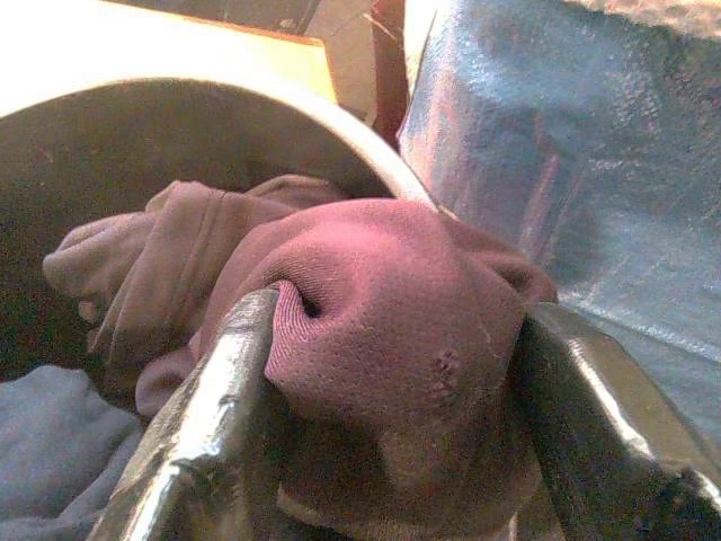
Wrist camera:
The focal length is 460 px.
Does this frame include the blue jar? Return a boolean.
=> false
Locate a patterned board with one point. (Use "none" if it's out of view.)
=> none
Give the pixel coordinates of the grey-blue garment. (Use "none" if it's out of view.)
=> (45,452)
Where in the image do you see a maroon garment, and how far from the camera (in mm)? (Use "none" if it's out of view.)
=> (382,327), 66 millimetres
